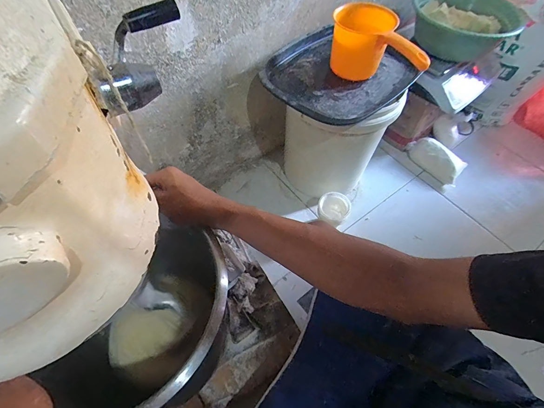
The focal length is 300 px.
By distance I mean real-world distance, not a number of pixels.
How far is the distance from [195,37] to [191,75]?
2.99 inches

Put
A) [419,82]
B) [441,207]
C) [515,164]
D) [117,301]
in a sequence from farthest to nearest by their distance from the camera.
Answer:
[515,164] → [441,207] → [419,82] → [117,301]

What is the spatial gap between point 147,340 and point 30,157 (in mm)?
360

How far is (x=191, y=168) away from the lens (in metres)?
0.843

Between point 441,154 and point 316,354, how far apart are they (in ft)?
2.797

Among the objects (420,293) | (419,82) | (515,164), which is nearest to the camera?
(420,293)

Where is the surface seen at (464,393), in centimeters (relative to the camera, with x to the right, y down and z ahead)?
(25.9, 25.5, 39.9)

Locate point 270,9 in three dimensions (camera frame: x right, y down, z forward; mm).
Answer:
(-4, -442, 672)

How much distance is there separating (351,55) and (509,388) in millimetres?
676

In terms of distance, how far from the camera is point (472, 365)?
45.0cm

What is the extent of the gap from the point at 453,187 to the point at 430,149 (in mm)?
152

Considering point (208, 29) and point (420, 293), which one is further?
point (208, 29)

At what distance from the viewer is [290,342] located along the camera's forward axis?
26.74 inches

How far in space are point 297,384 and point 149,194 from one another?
1.442ft

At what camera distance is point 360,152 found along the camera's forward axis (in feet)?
2.526

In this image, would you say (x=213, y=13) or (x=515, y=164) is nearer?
(x=213, y=13)

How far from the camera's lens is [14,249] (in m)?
0.126

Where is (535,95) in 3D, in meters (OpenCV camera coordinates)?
(1.037, -0.426, 1.168)

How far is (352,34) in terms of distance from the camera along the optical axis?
2.091ft

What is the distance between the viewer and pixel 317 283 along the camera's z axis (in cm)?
36.8

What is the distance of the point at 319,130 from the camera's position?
2.297 ft

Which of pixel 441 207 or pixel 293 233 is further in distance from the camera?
pixel 441 207

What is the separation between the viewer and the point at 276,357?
2.174ft
